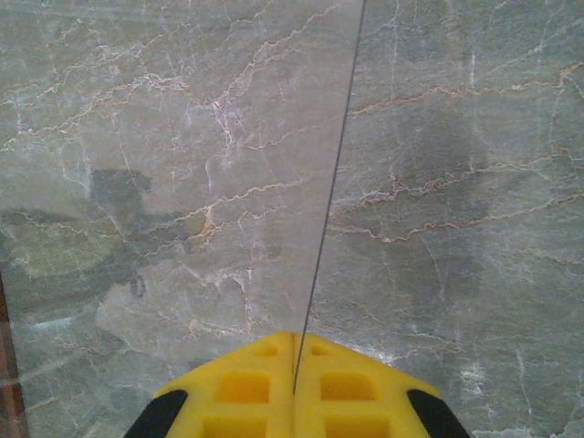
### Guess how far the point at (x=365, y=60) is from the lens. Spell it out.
five inches

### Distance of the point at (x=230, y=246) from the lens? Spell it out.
six inches

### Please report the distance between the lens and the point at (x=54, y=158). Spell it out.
seven inches

